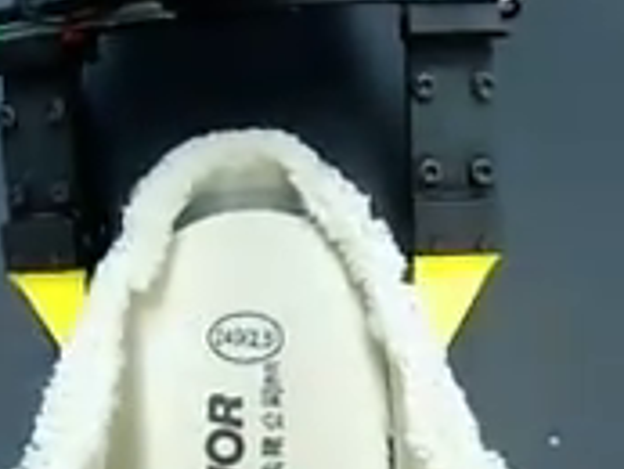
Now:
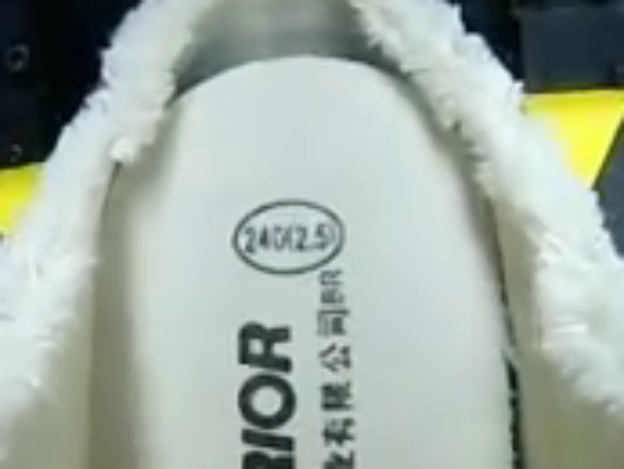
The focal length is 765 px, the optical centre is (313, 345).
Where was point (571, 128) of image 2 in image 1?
[442, 288]
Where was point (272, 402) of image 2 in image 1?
[228, 448]
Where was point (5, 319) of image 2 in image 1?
[66, 393]
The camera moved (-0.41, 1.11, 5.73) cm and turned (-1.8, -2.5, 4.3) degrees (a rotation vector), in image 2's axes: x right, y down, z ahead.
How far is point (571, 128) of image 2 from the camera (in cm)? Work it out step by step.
Same point in image 1: (442, 288)
Lens distortion: too large to triangulate
Depth by eye ≈ 11.3 cm
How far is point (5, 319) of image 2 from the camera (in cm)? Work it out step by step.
Same point in image 1: (66, 393)
Lens distortion: too large to triangulate
Depth by eye ≈ 8.3 cm
